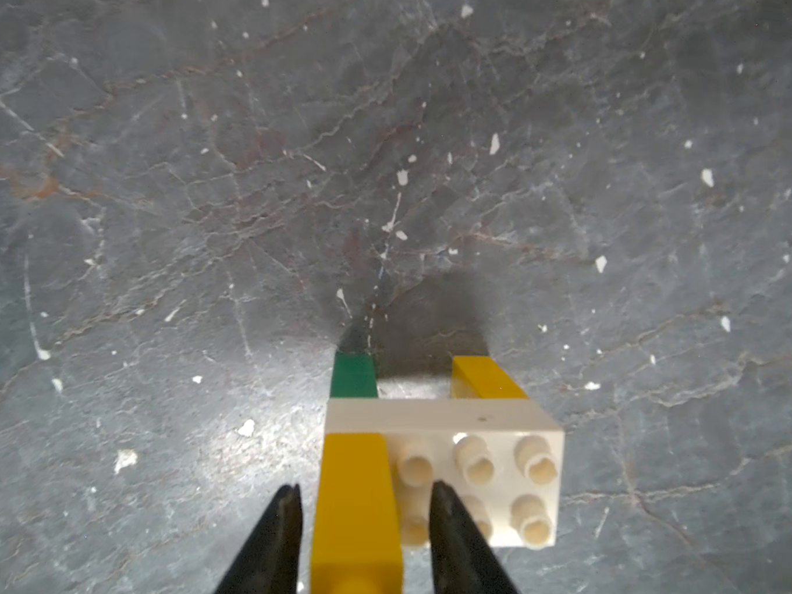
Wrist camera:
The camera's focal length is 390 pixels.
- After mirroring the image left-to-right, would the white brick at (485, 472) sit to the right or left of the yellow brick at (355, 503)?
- Left
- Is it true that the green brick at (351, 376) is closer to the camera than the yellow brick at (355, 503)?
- No
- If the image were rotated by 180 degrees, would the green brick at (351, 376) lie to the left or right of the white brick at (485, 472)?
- Right
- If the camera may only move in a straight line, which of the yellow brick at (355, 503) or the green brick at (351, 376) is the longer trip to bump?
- The green brick
